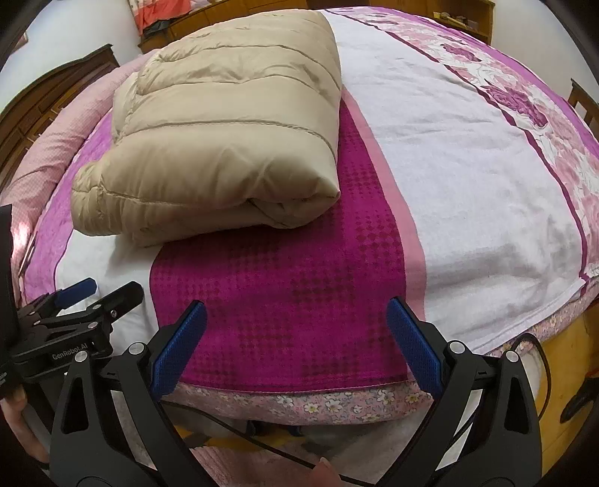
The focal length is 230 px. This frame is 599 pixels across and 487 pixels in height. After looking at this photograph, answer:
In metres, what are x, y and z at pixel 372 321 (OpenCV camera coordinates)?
(0.043, 0.046, 0.117)

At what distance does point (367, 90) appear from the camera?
0.23m

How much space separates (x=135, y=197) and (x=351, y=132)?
0.610ft

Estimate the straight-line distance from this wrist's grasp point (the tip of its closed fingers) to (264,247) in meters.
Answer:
0.04

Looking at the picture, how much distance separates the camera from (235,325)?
13.4 centimetres

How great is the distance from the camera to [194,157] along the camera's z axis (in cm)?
10.0

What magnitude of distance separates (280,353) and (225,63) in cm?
20.0

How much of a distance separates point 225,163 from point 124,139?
0.11 m

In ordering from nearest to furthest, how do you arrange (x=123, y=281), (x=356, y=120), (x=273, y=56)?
1. (x=273, y=56)
2. (x=123, y=281)
3. (x=356, y=120)

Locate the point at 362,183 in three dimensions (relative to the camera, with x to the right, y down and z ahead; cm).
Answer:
(4.7, -4.0, 15.6)

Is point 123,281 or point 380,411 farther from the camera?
point 123,281

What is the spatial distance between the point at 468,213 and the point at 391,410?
141mm

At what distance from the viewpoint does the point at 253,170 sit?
99 mm

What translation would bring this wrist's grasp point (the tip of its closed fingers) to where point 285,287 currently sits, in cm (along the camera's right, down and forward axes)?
(-0.8, -0.8, 0.4)

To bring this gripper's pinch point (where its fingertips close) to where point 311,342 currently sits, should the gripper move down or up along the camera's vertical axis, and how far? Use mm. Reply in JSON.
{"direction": "down", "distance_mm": 24}

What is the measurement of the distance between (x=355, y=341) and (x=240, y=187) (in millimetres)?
102

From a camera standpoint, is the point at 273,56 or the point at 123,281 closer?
the point at 273,56

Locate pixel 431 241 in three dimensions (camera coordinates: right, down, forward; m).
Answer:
(0.083, 0.002, 0.123)

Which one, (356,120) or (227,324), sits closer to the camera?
(227,324)

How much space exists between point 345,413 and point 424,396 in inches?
1.99

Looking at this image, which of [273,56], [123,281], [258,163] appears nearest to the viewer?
[258,163]

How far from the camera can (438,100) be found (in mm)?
199

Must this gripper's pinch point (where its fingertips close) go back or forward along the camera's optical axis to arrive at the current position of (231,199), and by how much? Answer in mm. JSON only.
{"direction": "back", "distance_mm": 20}

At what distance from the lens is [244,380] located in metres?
0.12

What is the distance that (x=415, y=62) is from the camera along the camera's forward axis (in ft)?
0.84

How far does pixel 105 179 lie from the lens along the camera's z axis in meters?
0.11

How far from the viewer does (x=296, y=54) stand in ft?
0.42
